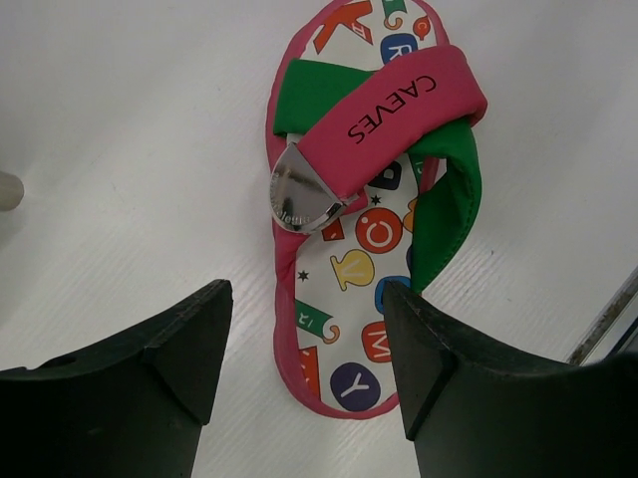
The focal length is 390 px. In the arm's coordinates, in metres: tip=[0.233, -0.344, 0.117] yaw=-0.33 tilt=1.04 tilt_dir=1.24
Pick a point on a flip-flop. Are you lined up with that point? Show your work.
Flip-flop: pixel (382, 99)
Spot straight below the gripper: (311, 291)
Offset right in the picture ≈ 0.035 m
Offset up in the picture ≈ 0.086 m
Picture right, in the arm's axes = (cos(yaw), sin(yaw)) = (cos(-0.33), sin(-0.33)) = (0.946, -0.324)
Picture up, in the arm's axes = (-sin(yaw), cos(yaw)) = (0.324, 0.946)
Move = offset right · picture right + offset up · picture up = 0.035 · (0.946, -0.324) + 0.086 · (0.324, 0.946) = (0.061, 0.070) m
Target = tip + move = (0.233, -0.344) + (0.061, 0.070) = (0.294, -0.274) m
Distance to move = √(0.061² + 0.070²) = 0.093 m
Lined up (within 0.02 m)? 0.093 ≥ 0.02, so no
